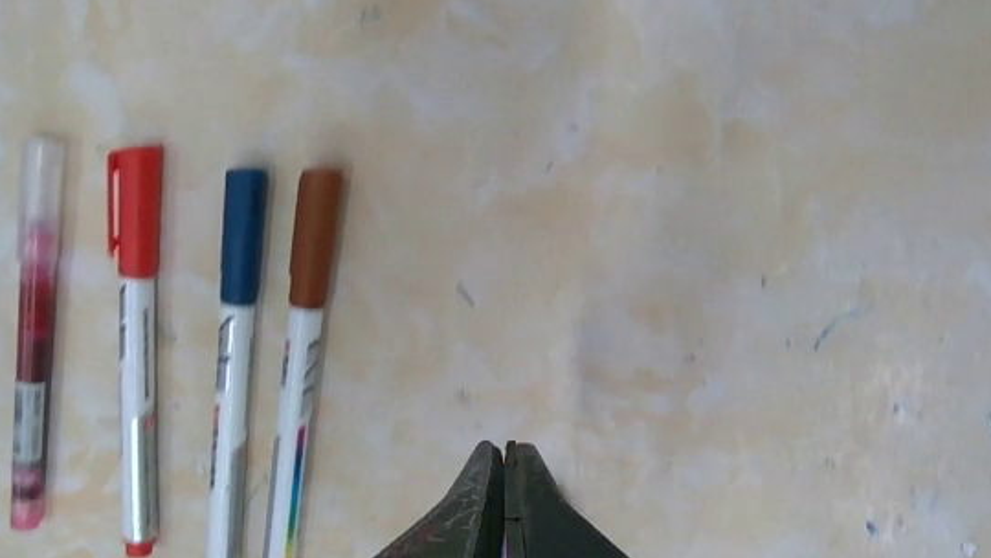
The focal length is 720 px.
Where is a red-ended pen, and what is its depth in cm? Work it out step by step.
Location: (39, 228)
Endpoints: (22, 529), (45, 135)
Size in the image = sqrt((45 - 22)^2 + (529 - 135)^2) = 395 px
Physical size: about 14.2 cm
Depth = focal length * physical size / size in the image = 720 * 14.2 / 395 = 25.9 cm
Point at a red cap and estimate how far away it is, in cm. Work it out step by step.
Location: (133, 167)
Endpoints: (134, 147), (134, 278)
Size in the image = 278 - 147 = 131 px
Physical size: about 4.0 cm
Depth = focal length * physical size / size in the image = 720 * 4.0 / 131 = 22.0 cm
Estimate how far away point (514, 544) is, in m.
0.093
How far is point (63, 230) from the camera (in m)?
0.238
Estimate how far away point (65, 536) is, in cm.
26.6
